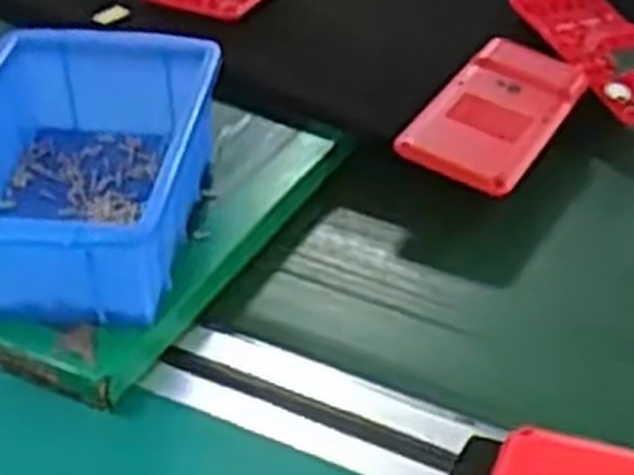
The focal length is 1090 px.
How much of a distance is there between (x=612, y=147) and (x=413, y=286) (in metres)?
0.154

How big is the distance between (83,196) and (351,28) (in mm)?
201

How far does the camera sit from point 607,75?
0.586m

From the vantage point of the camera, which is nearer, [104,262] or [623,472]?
[623,472]

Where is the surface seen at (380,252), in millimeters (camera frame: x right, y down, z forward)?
(30, 7, 519)

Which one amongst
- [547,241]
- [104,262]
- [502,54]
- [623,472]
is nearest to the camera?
[623,472]

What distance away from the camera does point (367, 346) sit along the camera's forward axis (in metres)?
0.473

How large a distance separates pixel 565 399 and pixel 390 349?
7.8 centimetres

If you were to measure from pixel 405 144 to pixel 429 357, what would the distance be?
111 mm

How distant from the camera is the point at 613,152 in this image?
1.873 feet

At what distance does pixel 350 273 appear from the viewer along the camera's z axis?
50.5 centimetres

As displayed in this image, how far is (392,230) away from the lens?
533 mm

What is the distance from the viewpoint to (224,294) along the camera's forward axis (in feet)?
1.604

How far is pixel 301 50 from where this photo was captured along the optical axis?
606mm

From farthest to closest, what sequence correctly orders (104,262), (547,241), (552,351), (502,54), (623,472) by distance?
(502,54) > (547,241) > (552,351) > (104,262) > (623,472)

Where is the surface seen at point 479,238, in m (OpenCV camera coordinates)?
(0.079, 0.000, 0.528)

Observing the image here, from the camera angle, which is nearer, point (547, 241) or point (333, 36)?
point (547, 241)

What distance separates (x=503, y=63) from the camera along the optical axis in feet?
1.899

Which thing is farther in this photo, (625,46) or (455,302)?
(625,46)

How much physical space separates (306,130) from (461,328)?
0.140 metres

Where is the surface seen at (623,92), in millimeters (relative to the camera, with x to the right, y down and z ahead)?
(165, -79, 575)

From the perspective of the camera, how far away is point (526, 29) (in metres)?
0.610

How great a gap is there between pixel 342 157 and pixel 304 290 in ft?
0.263
